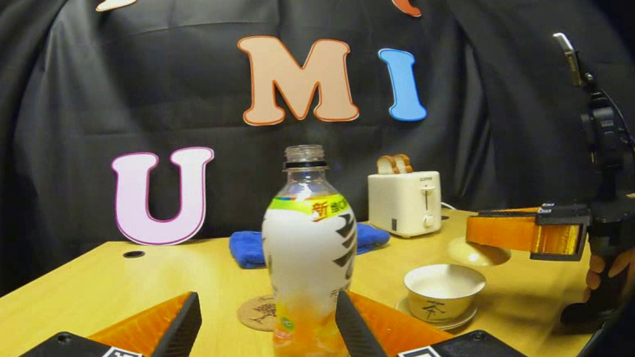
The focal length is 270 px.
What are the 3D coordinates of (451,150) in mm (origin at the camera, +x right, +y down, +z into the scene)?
(504, -118, 883)

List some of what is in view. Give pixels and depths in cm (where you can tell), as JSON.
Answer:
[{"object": "round coaster", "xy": [256, 315], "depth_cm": 27.6}, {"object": "white teacup", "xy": [445, 289]}, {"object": "uncapped water bottle", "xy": [309, 268]}]

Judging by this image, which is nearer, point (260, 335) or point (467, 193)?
point (260, 335)

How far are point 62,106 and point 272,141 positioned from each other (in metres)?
0.664

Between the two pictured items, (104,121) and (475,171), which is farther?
(475,171)

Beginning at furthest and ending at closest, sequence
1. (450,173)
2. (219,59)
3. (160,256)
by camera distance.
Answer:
(450,173) → (219,59) → (160,256)

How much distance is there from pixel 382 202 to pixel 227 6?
0.838 meters

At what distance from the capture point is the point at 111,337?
63mm

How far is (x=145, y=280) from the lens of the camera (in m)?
0.353

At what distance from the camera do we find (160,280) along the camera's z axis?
365 mm

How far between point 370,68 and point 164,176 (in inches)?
29.86

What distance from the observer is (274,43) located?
2.298 feet

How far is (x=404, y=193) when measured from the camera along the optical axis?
56.4 centimetres

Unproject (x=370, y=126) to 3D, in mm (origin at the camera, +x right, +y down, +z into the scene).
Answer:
(173, -187, 816)

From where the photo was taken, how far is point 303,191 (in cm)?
16.0

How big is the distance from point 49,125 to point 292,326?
850mm

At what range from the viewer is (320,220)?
0.484 feet

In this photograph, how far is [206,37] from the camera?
63.7 cm
